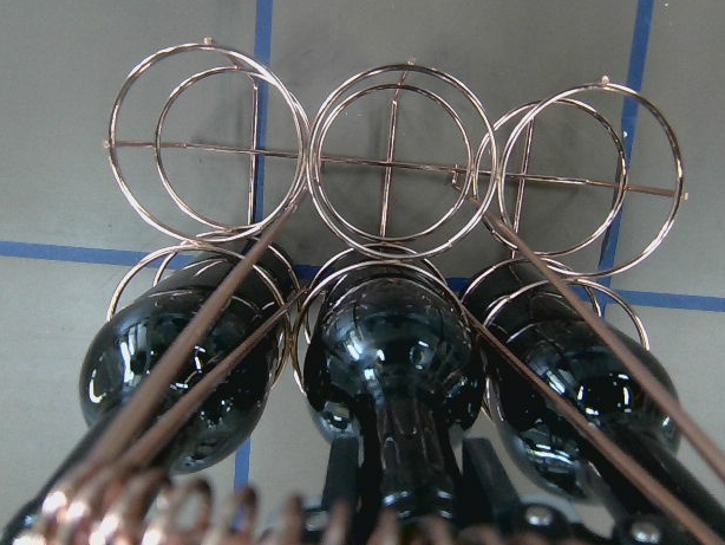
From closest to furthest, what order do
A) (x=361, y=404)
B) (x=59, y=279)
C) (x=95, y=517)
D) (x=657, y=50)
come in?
(x=95, y=517), (x=361, y=404), (x=657, y=50), (x=59, y=279)

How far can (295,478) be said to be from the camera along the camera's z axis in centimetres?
40.0

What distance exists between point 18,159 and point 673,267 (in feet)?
1.451

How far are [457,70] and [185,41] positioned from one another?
0.172 metres

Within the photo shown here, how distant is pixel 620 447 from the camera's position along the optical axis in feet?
0.610

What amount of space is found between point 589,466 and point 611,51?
10.58 inches

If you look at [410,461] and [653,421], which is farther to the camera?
[653,421]

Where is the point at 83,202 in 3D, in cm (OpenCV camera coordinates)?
(-18.3, -4.6, 36.3)

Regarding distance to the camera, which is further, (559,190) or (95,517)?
(559,190)

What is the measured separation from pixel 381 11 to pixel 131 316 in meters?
0.240

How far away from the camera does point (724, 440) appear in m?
0.397

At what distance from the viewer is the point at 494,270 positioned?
33.1cm

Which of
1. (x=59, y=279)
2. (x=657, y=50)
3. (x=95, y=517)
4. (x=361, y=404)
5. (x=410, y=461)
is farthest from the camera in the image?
(x=59, y=279)

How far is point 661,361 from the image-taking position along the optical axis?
386 millimetres

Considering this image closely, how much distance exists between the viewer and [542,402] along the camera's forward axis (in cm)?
22.0

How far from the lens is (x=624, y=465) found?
0.572ft

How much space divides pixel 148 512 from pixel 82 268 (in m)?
0.284

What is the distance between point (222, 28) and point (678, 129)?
0.983 feet

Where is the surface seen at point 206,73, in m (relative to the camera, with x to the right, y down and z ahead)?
(-0.091, -0.116, 0.321)

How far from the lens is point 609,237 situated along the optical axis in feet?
1.209

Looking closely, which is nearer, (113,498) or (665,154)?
(113,498)

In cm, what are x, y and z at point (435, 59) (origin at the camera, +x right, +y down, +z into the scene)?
(4.6, -13.5, 34.7)

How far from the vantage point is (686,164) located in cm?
35.9
